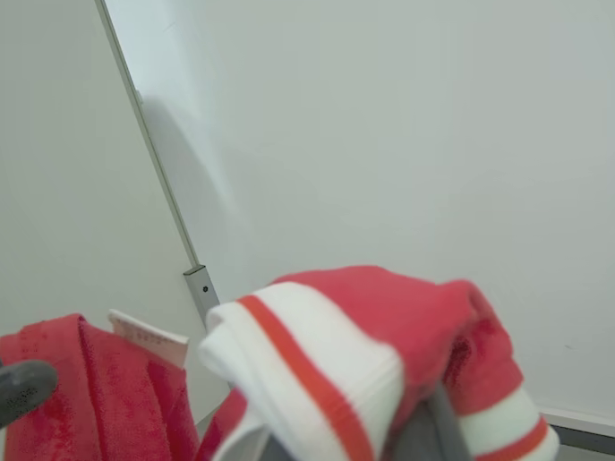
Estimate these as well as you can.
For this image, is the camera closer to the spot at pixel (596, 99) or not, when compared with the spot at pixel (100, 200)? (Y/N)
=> Y
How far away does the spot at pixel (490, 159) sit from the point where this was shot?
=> Depth: 60.9 centimeters.
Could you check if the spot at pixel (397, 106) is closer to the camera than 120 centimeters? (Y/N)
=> Y
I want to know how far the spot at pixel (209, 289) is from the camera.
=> That's 88.0 centimeters.
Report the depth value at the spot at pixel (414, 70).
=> About 63.9 centimeters from the camera.
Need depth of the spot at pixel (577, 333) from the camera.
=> The camera is 60.7 centimeters from the spot at pixel (577, 333).
